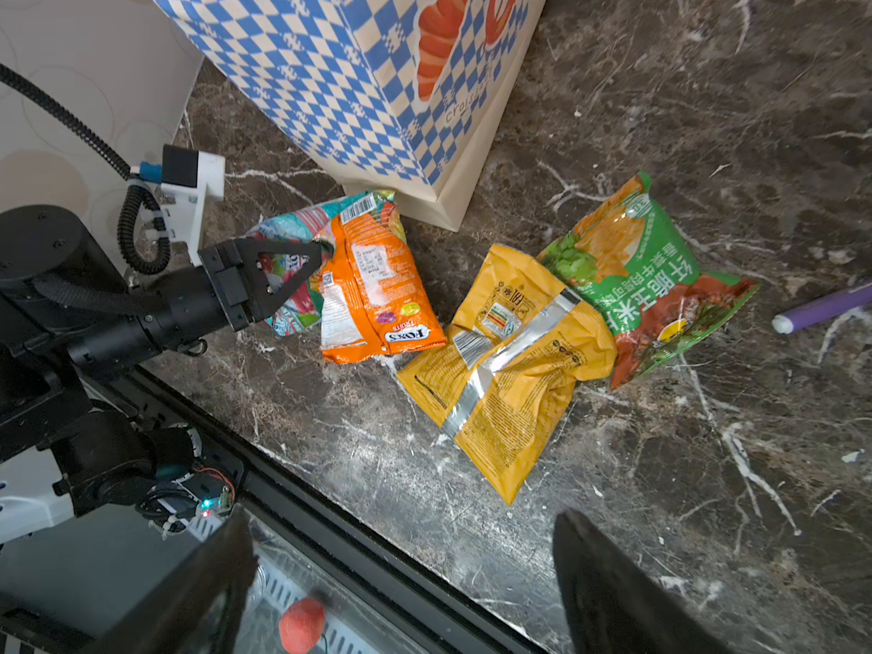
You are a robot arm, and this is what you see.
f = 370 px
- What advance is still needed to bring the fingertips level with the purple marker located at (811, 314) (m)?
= 0.20
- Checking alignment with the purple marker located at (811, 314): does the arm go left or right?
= right
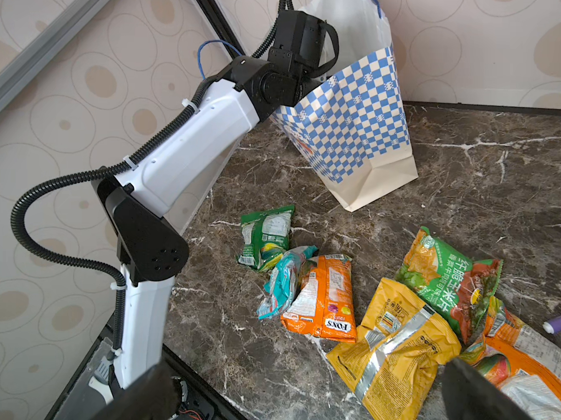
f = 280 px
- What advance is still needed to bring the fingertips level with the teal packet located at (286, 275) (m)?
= 0.32
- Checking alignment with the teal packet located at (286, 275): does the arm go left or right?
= left
